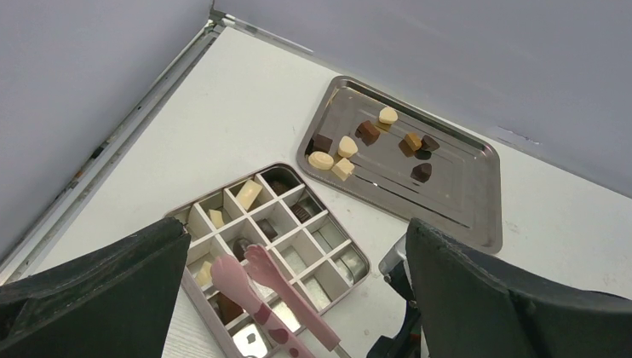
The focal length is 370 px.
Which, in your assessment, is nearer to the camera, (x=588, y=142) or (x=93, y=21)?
(x=93, y=21)

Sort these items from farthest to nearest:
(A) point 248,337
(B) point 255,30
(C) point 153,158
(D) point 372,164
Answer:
(B) point 255,30
(D) point 372,164
(C) point 153,158
(A) point 248,337

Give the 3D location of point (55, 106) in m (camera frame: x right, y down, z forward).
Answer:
(-0.293, -0.082, 0.403)

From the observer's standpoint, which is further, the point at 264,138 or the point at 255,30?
the point at 255,30

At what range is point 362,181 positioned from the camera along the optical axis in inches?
22.56

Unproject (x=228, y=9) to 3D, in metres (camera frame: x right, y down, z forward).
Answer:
(-0.173, -0.334, 0.722)

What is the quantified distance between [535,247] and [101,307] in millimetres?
670

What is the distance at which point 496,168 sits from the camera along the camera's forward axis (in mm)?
684

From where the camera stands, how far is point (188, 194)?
1.547 feet

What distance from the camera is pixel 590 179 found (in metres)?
0.785

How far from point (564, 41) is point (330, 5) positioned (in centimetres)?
40.4

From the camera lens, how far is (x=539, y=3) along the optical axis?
596 millimetres

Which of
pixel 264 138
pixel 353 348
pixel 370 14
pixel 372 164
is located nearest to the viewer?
pixel 353 348

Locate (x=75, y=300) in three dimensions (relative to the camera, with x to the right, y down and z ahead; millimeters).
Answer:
(-51, 26, 76)

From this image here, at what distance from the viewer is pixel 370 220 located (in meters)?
0.538

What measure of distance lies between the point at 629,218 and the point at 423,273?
0.842 m

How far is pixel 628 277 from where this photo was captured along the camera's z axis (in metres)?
0.636

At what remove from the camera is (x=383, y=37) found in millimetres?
692

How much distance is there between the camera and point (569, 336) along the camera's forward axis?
0.186ft

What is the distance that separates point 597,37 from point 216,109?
2.064 ft

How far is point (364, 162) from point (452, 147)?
203mm

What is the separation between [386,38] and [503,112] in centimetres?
28.0
